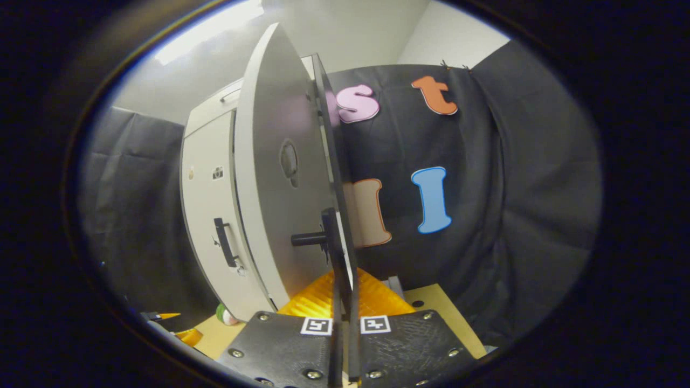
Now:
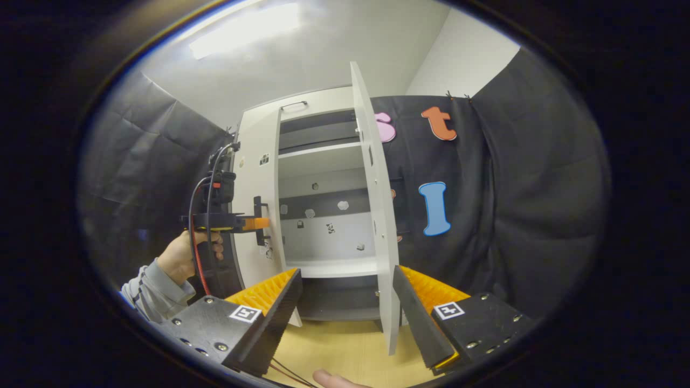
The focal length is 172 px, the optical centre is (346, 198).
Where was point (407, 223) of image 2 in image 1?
[397, 220]
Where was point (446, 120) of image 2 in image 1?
[443, 92]
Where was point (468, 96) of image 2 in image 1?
[468, 67]
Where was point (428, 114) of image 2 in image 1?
[421, 84]
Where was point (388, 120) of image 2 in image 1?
[369, 94]
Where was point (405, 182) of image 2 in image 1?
[394, 170]
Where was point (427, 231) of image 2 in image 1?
[422, 228]
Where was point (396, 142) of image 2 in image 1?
[380, 119]
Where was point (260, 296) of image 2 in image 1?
moved
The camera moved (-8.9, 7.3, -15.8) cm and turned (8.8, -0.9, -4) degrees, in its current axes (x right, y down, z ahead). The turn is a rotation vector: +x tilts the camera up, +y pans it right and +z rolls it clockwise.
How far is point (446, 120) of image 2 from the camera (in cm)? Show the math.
Same point in image 1: (443, 92)
Lens distortion: too large to triangulate
Estimated depth: about 76.0 cm
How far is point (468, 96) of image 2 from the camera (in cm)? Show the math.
Same point in image 1: (468, 67)
Lens distortion: too large to triangulate
Estimated depth: about 72.2 cm
